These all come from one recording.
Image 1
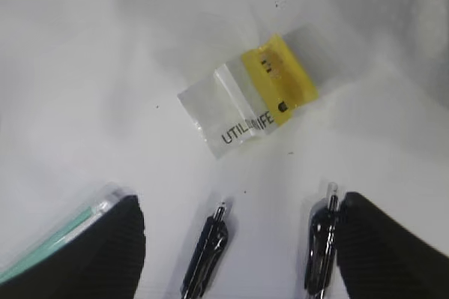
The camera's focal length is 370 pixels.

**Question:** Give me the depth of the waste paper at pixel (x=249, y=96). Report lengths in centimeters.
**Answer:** Close to 17 cm.

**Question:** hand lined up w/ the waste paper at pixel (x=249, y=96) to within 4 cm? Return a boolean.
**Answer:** true

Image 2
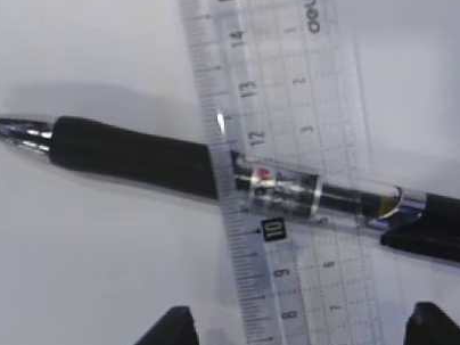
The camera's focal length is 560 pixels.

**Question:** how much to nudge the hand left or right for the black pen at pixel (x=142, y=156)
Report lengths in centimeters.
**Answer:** 3 cm to the left, more or less.

